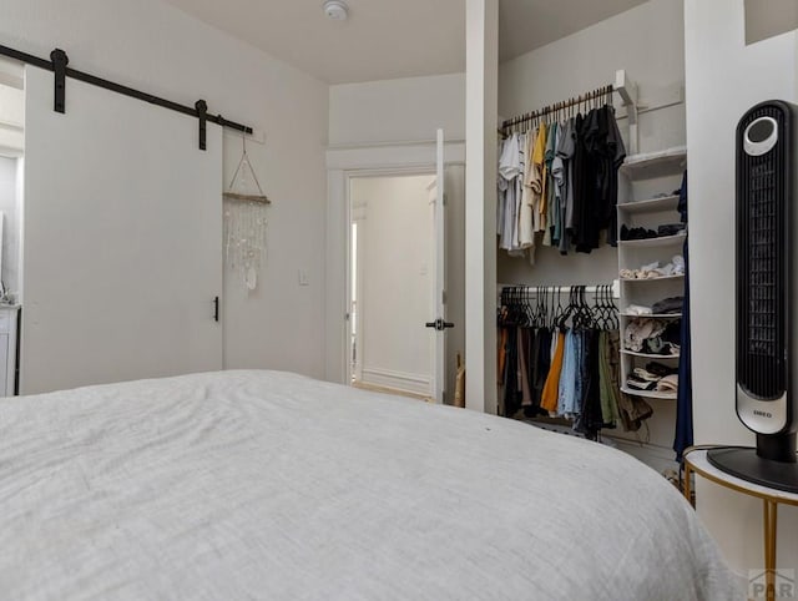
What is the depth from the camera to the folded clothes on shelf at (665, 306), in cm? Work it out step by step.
Edges: (651, 308), (682, 304)
Actual size across the line of sight ≈ 14.9 cm
Size in pixels = sqrt((682 - 651)^2 + (308 - 304)^2) = 31 px
Focal length ≈ 470 px
Distance from the camera = focal length * actual size / size in pixels = 470 * 14.9 / 31 = 225.9 cm
